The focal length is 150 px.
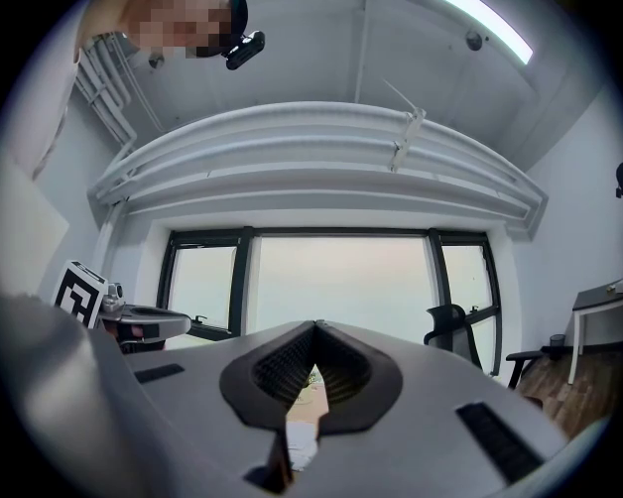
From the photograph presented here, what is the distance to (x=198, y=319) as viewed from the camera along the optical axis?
103.7 centimetres

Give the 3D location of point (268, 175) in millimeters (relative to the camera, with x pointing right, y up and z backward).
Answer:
(-299, 508, -953)

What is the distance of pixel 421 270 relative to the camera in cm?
113.4

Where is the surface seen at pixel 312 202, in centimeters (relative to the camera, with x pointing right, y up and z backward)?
(0.9, 30.4, -96.1)

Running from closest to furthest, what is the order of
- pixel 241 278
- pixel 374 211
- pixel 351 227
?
pixel 374 211 < pixel 241 278 < pixel 351 227

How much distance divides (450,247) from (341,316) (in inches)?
49.65

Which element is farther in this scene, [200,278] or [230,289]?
[200,278]

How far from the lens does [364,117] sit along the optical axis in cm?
54.1

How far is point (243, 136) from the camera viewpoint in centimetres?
65.9

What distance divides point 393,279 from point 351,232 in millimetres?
518

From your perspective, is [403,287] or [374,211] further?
[403,287]

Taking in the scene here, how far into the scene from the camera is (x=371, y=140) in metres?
0.695

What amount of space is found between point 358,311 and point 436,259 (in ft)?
2.751

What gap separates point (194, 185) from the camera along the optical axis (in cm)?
96.3

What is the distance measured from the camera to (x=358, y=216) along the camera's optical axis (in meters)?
1.023

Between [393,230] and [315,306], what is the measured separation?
0.898m

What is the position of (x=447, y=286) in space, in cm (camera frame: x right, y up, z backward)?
(117.0, -32.3, -99.7)

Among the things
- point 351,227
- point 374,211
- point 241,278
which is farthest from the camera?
point 351,227

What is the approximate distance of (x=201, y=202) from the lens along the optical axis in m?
0.992

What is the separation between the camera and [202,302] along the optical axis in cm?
108.1

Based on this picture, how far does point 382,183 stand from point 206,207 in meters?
1.322

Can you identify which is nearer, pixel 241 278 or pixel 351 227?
pixel 241 278

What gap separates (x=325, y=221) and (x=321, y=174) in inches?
13.56
